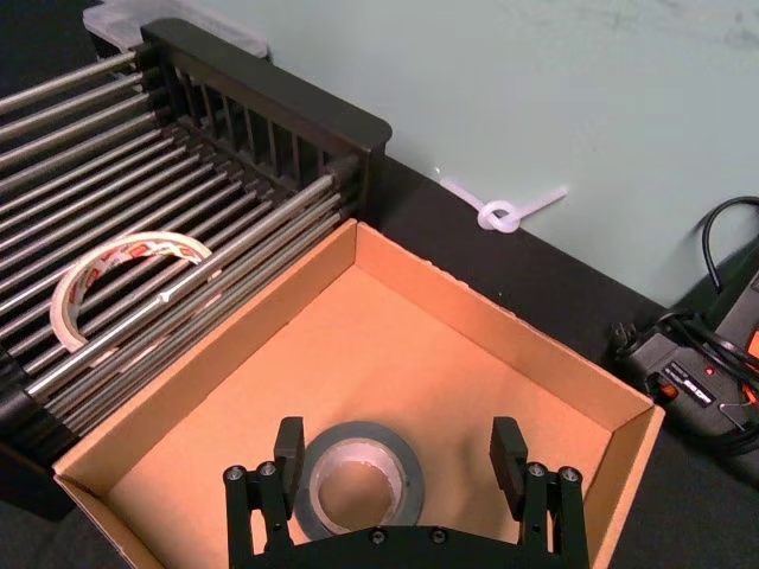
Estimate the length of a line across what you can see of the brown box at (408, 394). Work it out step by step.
Physical size ~ 24.0 cm
Endpoints: (137, 395), (638, 394)
Size in the image = sqrt((638 - 137)**2 + (395 - 394)**2) = 501 px
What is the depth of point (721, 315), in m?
0.234
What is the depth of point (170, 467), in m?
0.231
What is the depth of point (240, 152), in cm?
35.6
